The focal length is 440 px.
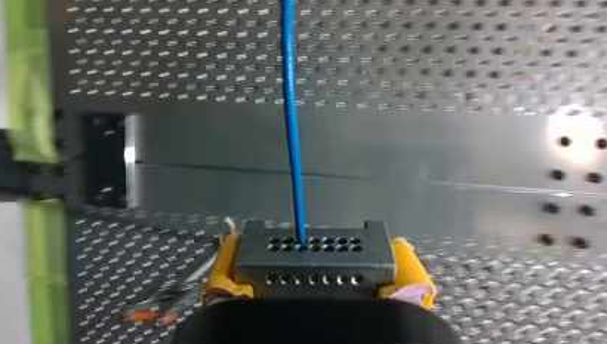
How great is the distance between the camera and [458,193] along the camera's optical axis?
41.7cm

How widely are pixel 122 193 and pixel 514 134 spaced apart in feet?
1.288

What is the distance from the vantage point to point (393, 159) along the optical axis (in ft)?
1.387

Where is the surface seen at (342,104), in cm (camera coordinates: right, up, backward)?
(3.7, 6.4, -42.6)

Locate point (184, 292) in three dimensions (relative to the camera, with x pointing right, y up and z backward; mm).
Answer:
(-93, -94, -347)

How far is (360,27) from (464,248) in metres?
0.229

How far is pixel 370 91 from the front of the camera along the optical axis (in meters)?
0.417

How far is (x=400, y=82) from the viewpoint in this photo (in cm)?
41.0

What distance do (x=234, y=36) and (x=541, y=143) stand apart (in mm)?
298

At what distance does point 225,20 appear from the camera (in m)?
0.432

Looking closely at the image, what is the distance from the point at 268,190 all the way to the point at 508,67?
24.8 cm

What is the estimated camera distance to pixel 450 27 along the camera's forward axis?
39.7 cm

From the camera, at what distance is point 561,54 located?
1.254 ft

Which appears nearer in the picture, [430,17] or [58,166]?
[430,17]

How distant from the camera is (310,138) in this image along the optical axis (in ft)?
1.426

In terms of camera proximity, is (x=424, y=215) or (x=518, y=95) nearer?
(x=518, y=95)

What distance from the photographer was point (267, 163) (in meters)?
0.447

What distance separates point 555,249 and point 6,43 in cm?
58.8

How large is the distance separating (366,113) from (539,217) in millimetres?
185

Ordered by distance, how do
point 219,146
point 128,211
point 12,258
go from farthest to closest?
point 12,258 > point 128,211 > point 219,146

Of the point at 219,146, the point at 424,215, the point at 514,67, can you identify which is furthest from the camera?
the point at 219,146

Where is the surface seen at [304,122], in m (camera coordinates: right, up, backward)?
(0.001, 0.048, -0.433)

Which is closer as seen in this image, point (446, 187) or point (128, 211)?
point (446, 187)
